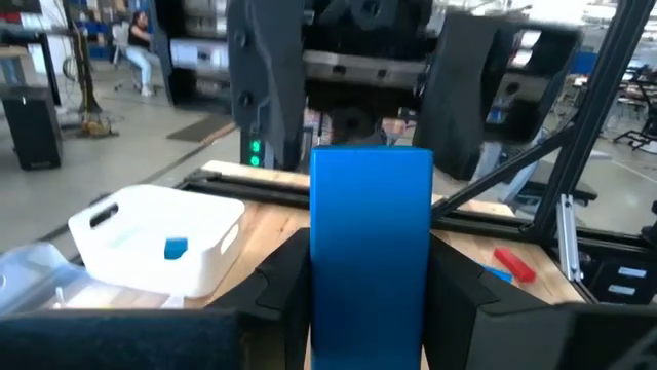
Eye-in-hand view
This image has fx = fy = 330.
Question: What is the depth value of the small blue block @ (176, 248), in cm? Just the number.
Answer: 45.5

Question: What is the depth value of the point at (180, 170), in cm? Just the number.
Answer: 293.4

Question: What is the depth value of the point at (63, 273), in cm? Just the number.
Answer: 39.6

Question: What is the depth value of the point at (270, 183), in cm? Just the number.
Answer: 73.7

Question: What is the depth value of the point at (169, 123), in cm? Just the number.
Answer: 411.1

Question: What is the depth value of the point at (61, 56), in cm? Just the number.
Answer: 371.5

